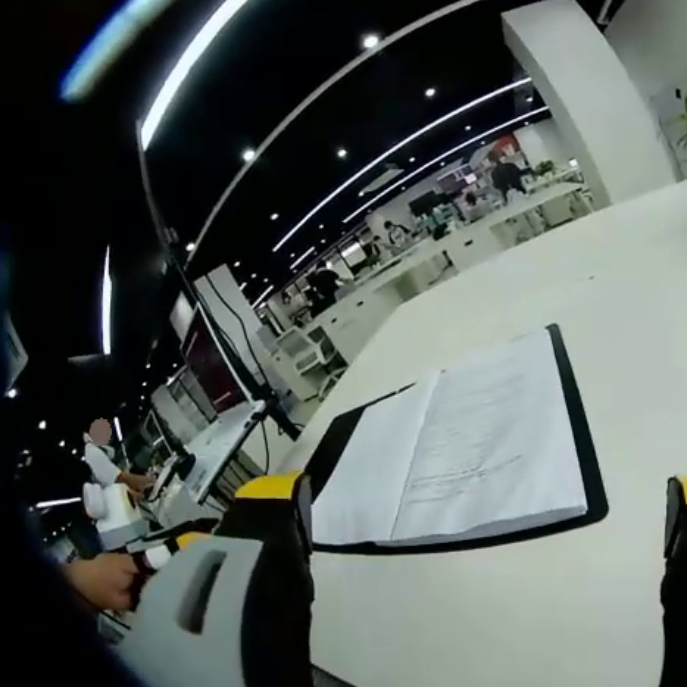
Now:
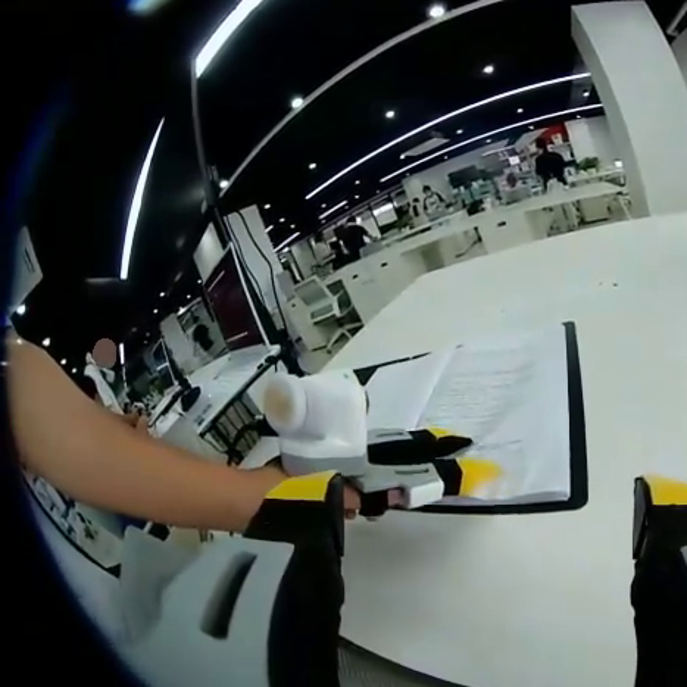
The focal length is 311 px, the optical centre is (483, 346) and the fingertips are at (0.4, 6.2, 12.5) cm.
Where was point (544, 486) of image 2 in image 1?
[558, 503]
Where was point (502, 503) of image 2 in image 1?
[517, 529]
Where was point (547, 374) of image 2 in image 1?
[539, 383]
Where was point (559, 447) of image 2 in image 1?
[566, 459]
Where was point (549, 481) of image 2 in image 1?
[562, 497]
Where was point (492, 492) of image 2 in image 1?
[503, 518]
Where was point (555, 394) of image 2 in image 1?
[551, 403]
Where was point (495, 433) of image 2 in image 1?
[495, 454]
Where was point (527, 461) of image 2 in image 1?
[534, 478]
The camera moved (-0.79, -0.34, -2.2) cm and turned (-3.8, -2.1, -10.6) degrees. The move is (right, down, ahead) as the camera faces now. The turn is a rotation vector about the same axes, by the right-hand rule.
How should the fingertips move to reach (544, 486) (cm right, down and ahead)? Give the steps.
Match in image 1: (558, 503)
Lens distortion: too large to triangulate
Estimated depth ≈ 23.7 cm
Right of the camera ≈ 5.1 cm
Down from the camera ≈ 11.7 cm
From the fingertips = (right, down, depth) - fingertips = (5.1, 11.7, 23.7) - (0.4, 6.2, 12.5) = (4.7, 5.5, 11.2) cm
If I closed now, would that point be between the fingertips? no
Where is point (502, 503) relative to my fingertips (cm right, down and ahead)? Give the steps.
Match in image 1: (517, 529)
Lens distortion: too large to triangulate
Estimated depth ≈ 24.9 cm
Right of the camera ≈ 1.7 cm
Down from the camera ≈ 13.8 cm
From the fingertips = (right, down, depth) - fingertips = (1.7, 13.8, 24.9) - (0.4, 6.2, 12.5) = (1.3, 7.6, 12.4) cm
If I closed now, would that point be between the fingertips? no
